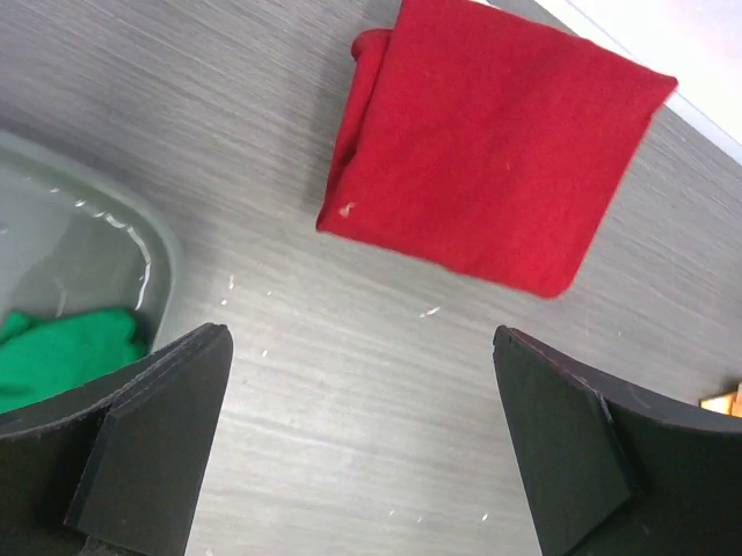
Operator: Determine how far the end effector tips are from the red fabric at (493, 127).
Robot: 10.1 inches from the fingertips.
